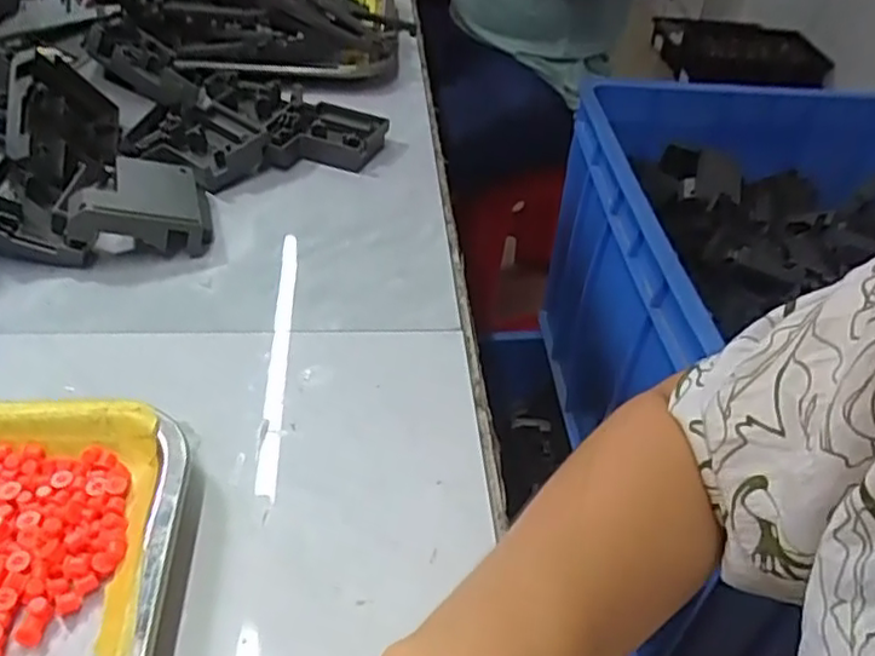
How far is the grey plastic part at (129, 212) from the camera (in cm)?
46.6
